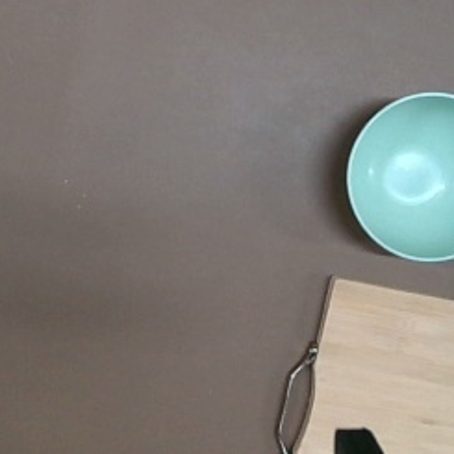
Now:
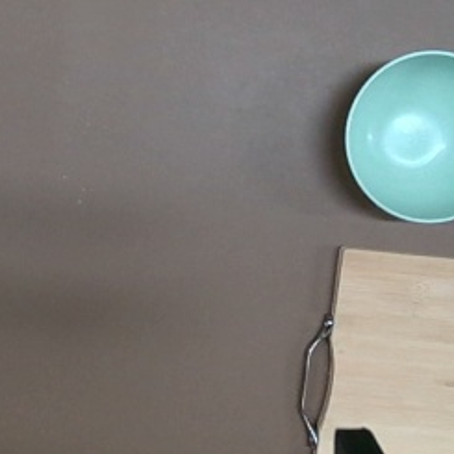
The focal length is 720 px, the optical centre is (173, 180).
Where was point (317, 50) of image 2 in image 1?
[327, 81]
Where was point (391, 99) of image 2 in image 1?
[395, 136]
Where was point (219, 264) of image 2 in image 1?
[211, 282]
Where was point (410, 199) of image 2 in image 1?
[405, 235]
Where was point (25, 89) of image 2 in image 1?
[35, 91]
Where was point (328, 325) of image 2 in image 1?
[313, 352]
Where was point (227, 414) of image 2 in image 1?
[204, 431]
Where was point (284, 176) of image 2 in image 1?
[283, 202]
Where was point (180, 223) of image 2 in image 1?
[176, 238]
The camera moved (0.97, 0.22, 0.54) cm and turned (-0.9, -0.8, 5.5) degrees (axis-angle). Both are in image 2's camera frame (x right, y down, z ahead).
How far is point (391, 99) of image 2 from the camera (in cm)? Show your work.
Match in image 1: (395, 136)
Lens distortion: small
With the camera's turn undone = (395, 136) rotated by (0.9, 0.8, -5.5) degrees = (401, 103)
Disparity in x = 401 − 391 = 10 px
Pixels from centre = 401 − 173 = 228 px
Depth = (focal length × move right − pixels from centre × move ahead) ÷ disparity = (720 × 0.97 − 228 × 0.54) ÷ 10 = (698.4 − 123.12) ÷ 10 = 575.28 ÷ 10 = 57.5 cm
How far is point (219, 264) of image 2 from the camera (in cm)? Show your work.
Match in image 1: (211, 282)
Lens distortion: small
With the camera's turn undone = (211, 282) rotated by (0.9, 0.8, -5.5) degrees = (230, 266)
Disparity in x = 230 − 219 = 11 px
Pixels from centre = 230 − 173 = 57 px
Depth = (focal length × move right − pixels from centre × move ahead) ÷ disparity = (720 × 0.97 − 57 × 0.54) ÷ 11 = (698.4 − 30.78) ÷ 11 = 667.62 ÷ 11 = 60.7 cm
